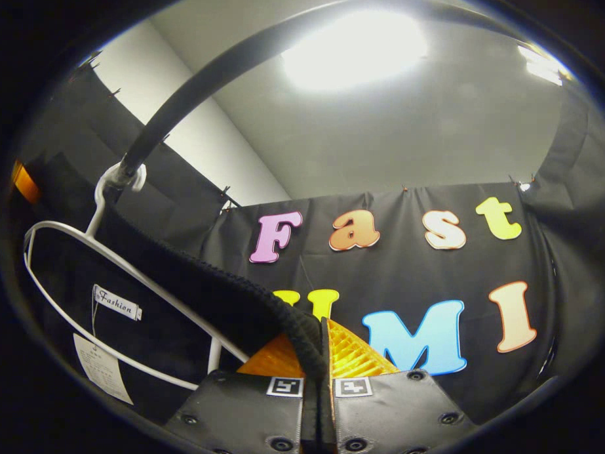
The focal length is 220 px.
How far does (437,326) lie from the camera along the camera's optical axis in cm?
48.7

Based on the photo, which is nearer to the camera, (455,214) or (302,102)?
(455,214)

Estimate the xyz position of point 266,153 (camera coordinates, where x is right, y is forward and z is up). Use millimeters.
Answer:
(-429, 2288, 966)

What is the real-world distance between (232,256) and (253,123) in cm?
150.0

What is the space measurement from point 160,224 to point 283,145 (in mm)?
1580

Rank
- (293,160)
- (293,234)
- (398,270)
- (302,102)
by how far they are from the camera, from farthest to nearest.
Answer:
(293,160), (302,102), (293,234), (398,270)

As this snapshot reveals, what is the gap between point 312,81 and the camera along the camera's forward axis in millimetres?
1270

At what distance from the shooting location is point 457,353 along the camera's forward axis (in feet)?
1.284

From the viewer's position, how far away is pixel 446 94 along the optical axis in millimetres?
1057

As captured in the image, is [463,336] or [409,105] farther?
[409,105]

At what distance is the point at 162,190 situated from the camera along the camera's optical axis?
108.3 centimetres

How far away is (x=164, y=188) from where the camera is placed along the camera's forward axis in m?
1.098

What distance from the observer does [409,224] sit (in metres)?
0.804

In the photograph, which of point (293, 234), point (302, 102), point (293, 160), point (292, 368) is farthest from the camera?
point (293, 160)

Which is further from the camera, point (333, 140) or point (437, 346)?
point (333, 140)

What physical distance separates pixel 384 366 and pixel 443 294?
0.670 metres

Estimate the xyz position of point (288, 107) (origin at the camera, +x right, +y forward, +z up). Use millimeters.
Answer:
(-148, 1589, 1199)

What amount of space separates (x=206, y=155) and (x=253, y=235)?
3.218 feet

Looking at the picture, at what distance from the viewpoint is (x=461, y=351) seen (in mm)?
391

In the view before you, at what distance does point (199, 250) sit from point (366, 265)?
114.5 centimetres

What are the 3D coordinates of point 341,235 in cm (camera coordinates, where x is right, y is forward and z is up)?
(17.6, 93.2, -4.2)

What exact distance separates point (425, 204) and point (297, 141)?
161.2 cm

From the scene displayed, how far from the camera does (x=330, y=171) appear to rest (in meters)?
2.474
